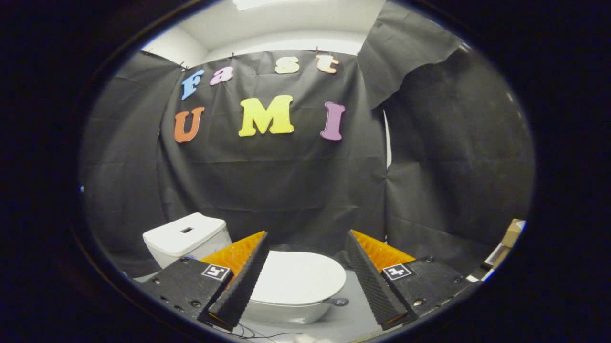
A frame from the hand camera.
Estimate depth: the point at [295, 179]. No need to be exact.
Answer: 1.06 meters from the camera.
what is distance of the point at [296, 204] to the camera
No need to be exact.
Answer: That's 1.09 meters.
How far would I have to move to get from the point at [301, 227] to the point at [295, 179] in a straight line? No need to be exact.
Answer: Around 0.44 meters.
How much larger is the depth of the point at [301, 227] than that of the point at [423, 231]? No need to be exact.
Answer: Depth difference is 0.54 meters.
